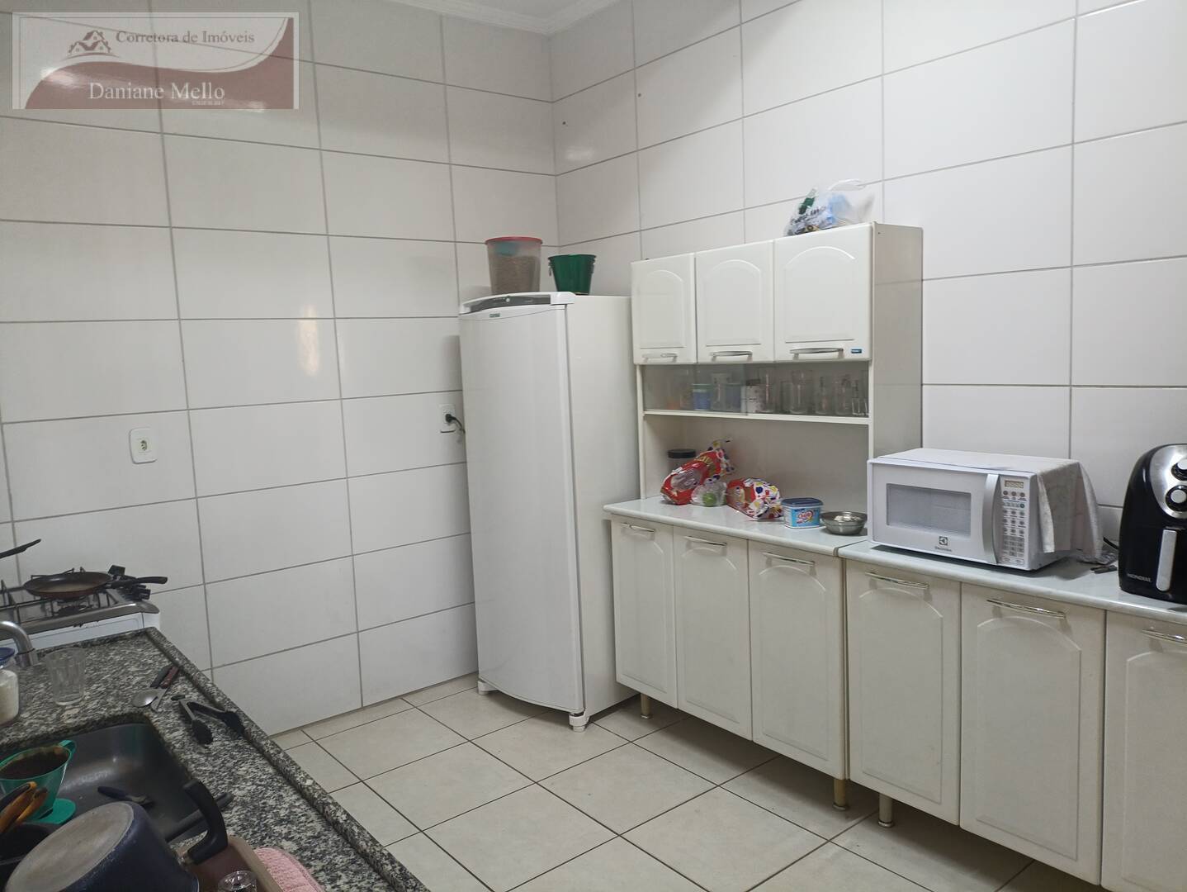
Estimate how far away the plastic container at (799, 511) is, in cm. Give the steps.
Opposite edges: (781, 512), (821, 512)
Actual size ≈ 12.8 cm
Apparent size = 821 - 781 = 40 px
Focal length ≈ 860 px
Depth = focal length * actual size / apparent size = 860 * 12.8 / 40 = 275.2 cm
